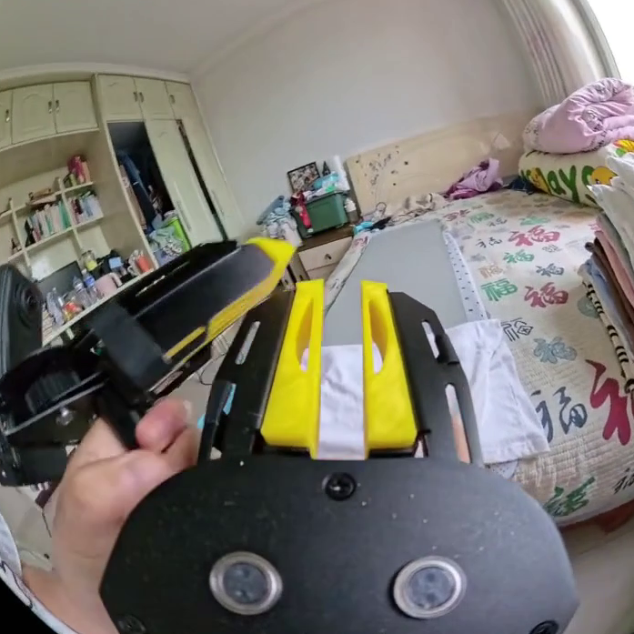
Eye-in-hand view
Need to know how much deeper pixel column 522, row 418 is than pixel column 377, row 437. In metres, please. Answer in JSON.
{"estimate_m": 0.31}
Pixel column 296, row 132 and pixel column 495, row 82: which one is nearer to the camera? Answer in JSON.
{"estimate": "pixel column 495, row 82"}
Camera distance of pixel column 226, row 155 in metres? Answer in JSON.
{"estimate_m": 3.35}
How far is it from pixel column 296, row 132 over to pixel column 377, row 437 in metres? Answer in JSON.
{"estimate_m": 3.72}
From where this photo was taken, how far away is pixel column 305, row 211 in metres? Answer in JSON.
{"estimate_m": 2.89}
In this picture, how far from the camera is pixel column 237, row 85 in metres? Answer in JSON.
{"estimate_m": 2.70}
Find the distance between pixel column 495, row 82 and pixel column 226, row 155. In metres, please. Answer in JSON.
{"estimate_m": 3.82}
